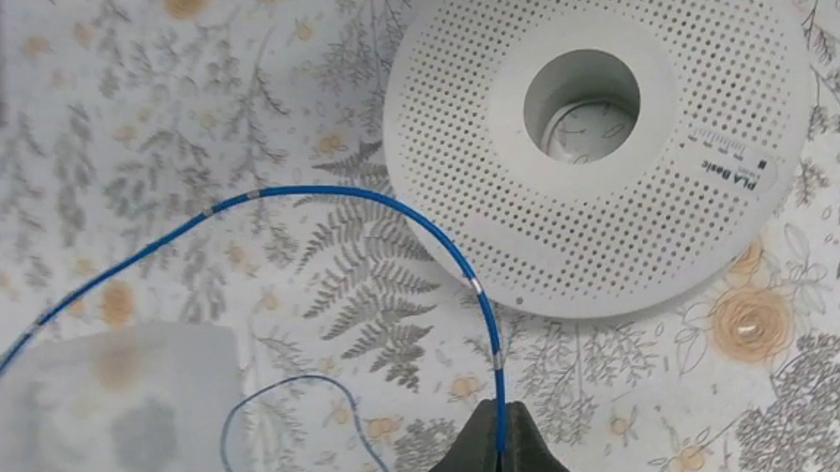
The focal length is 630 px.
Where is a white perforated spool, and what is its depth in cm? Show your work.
Position in the image: (589, 238)
Endpoints: (385, 146), (801, 146)
Apparent size = 801 − 385 = 416 px
True size ≈ 19.5 cm
Depth = focal length × true size / apparent size = 630 × 19.5 / 416 = 29.5 cm
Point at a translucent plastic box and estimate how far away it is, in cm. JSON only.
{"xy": [114, 402], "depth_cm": 43.2}
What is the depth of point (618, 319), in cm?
35.1
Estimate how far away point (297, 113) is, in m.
0.407
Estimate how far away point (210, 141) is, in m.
0.423
